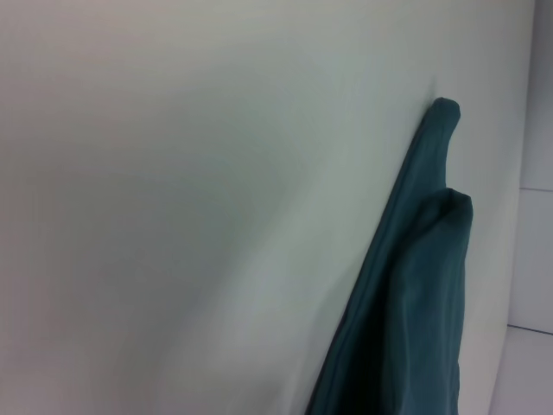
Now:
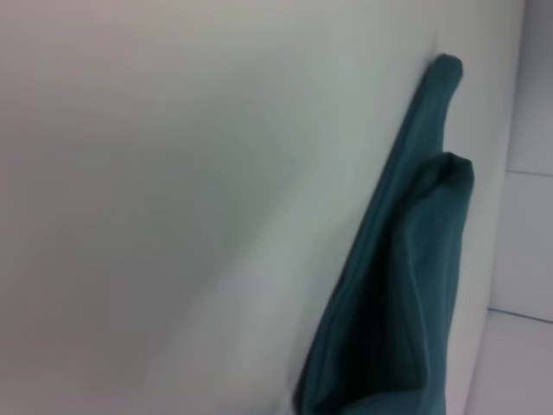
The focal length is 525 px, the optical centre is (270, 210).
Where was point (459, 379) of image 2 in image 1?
[478, 400]
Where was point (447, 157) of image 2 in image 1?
[447, 193]
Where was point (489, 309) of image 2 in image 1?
[508, 326]
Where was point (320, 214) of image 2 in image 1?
[320, 265]
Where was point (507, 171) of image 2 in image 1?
[522, 189]
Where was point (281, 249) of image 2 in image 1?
[283, 302]
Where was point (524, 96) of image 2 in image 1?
[536, 115]
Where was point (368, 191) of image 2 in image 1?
[369, 236]
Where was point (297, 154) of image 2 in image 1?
[296, 216]
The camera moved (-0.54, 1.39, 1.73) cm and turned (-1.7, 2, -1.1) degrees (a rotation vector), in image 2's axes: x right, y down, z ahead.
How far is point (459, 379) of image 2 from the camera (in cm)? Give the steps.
Same point in image 1: (478, 400)
Lens distortion: small
Without the rotation = (478, 400) rotated by (1.7, -2, 1.1) degrees = (452, 384)
Parallax in x = 452 − 459 = -7 px, too small to triangulate
Depth ≈ 81.7 cm
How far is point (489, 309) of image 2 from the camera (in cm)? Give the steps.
Same point in image 1: (508, 326)
Lens distortion: small
Without the rotation = (508, 326) rotated by (1.7, -2, 1.1) degrees = (483, 312)
Parallax in x = 483 − 489 = -6 px, too small to triangulate
Depth ≈ 122.2 cm
